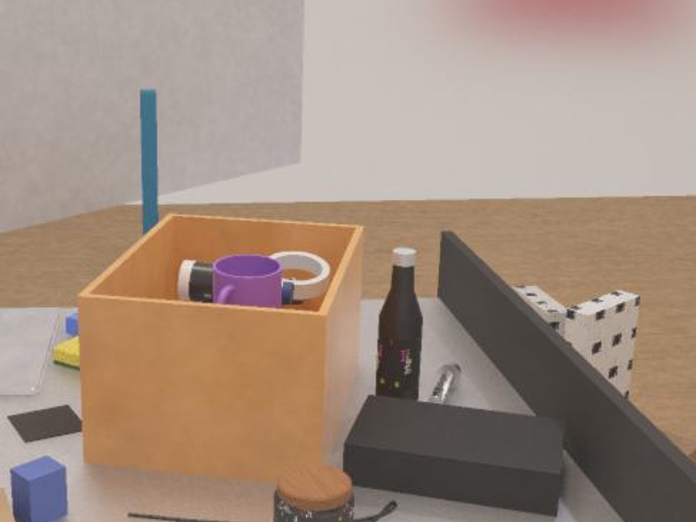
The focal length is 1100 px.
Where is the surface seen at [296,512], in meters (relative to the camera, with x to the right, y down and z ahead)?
(-0.052, 0.254, 1.113)

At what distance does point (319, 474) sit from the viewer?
3.791 feet

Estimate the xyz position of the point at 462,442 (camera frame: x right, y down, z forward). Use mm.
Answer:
(136, 218, 1336)

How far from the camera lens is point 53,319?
1.804 metres

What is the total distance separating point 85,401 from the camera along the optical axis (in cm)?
133.3

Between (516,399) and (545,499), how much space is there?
326mm

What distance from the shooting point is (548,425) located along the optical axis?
1.393 m

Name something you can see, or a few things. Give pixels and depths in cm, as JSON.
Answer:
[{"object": "bottle", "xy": [400, 333], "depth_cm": 148.6}]

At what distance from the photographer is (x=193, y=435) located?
1328mm

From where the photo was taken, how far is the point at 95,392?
1328 millimetres

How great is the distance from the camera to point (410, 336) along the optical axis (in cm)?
149.1

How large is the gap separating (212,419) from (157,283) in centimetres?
34.5

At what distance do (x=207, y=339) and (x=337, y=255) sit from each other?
403 mm

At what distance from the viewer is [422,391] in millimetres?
1617
